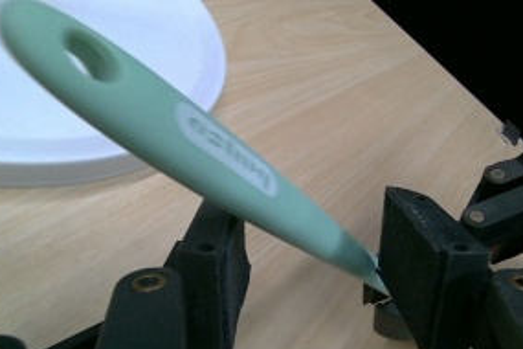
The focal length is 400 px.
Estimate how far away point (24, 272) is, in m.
0.123
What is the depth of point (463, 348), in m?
0.084
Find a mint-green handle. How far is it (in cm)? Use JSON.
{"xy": [175, 118], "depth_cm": 6.7}
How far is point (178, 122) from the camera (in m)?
0.067
